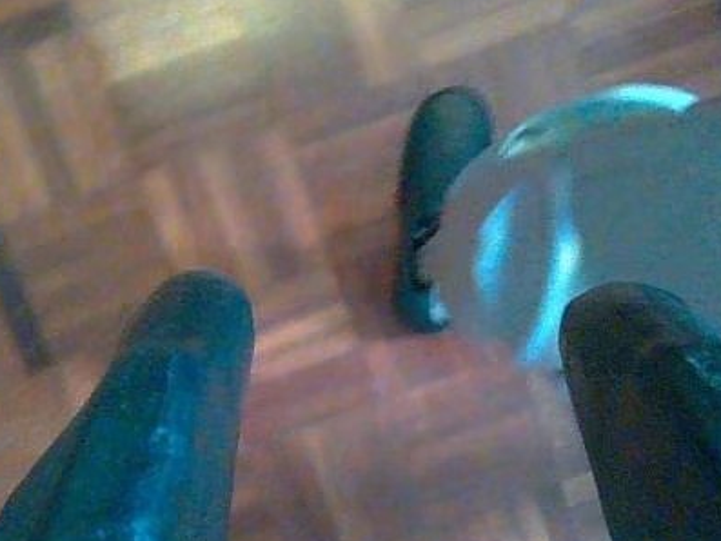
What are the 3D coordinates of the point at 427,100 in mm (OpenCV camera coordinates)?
(55, -143, 617)

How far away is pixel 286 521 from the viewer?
0.668 meters

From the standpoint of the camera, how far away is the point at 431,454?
26.13 inches

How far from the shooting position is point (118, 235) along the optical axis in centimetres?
63.4

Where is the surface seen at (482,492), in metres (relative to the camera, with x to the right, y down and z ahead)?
(0.110, 0.204, 0.669)

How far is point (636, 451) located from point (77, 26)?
63.6 centimetres

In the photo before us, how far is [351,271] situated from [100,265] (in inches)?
8.64

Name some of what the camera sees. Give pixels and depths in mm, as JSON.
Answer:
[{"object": "floor", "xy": [44, 57], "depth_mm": 613}]

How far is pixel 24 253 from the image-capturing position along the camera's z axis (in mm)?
636

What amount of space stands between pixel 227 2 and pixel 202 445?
1.967ft

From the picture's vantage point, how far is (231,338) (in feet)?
0.290

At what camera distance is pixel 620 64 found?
2.020 feet

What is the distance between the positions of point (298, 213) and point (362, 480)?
24.9 centimetres

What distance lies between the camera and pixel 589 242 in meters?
0.210

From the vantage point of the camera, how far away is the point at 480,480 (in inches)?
26.28
